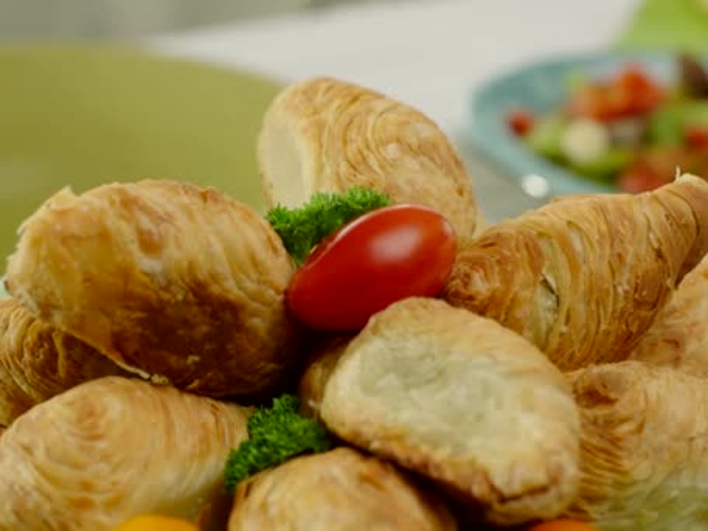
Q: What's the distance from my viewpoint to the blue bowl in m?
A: 1.193 meters
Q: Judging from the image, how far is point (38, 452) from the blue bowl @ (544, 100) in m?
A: 0.746 meters
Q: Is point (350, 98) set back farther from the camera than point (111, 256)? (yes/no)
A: yes
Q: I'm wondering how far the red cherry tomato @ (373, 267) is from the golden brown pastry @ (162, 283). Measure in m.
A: 0.053 meters
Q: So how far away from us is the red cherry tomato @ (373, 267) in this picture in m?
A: 0.516 meters
